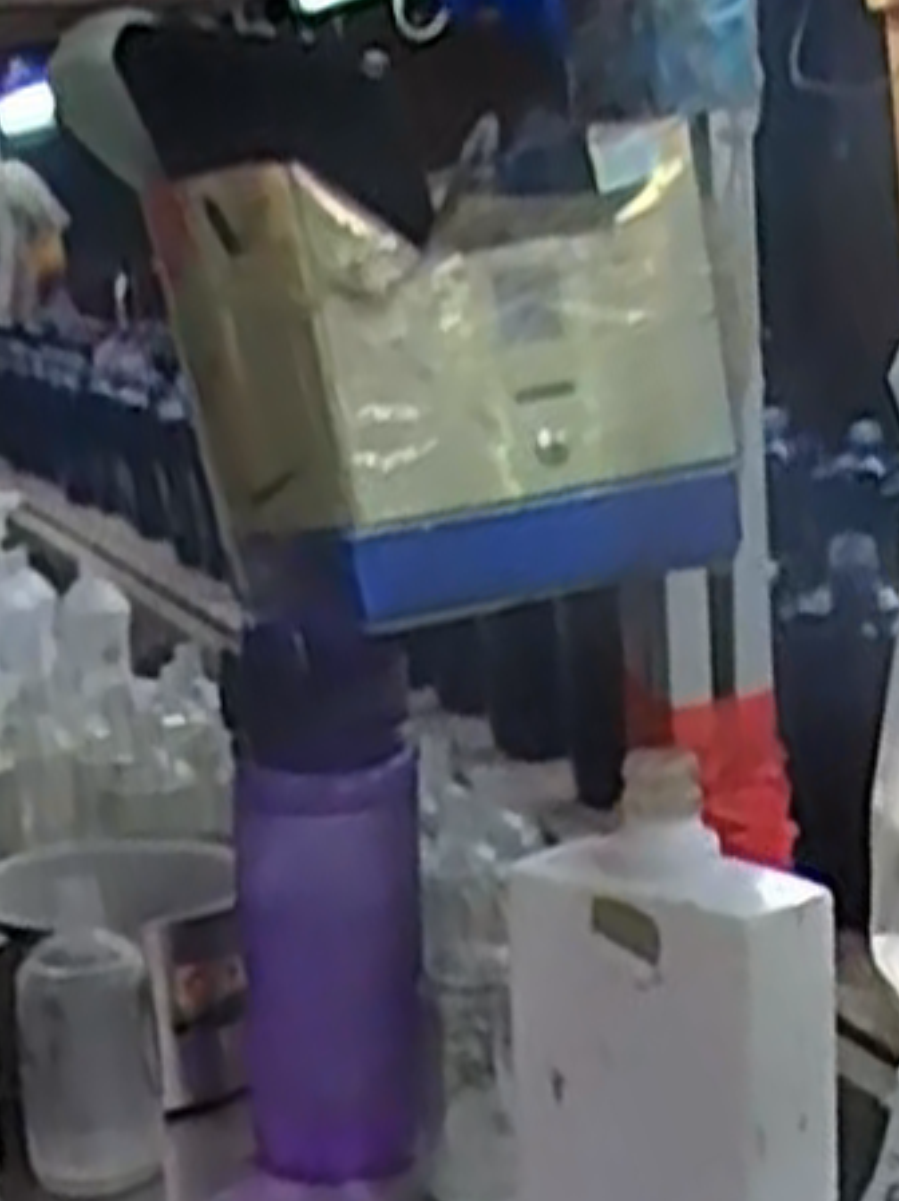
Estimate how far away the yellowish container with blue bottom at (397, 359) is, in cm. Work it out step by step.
Opposite edges: (199, 418), (721, 325)
Physical span ≈ 16.9 cm
Apparent span = √((721 - 199)² + (418 - 325)²) = 530 px
Focal length ≈ 2100 px
Distance from the camera = focal length × physical span / apparent span = 2100 × 16.9 / 530 = 67.0 cm
